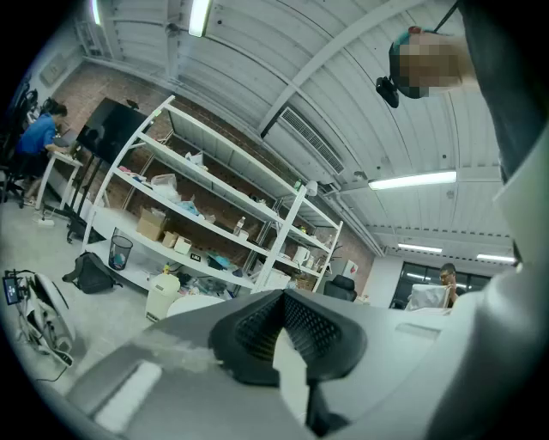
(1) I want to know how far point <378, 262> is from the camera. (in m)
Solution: Roughly 4.267 metres
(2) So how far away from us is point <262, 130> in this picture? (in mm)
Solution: Roughly 1812 millimetres
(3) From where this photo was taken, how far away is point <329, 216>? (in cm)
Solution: Roughly 292.6 centimetres
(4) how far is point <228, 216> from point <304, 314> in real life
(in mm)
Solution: Roughly 1899 millimetres
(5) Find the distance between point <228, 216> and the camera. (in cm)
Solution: Roughly 182.0 centimetres
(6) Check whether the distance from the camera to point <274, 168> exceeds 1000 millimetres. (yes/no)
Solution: Yes
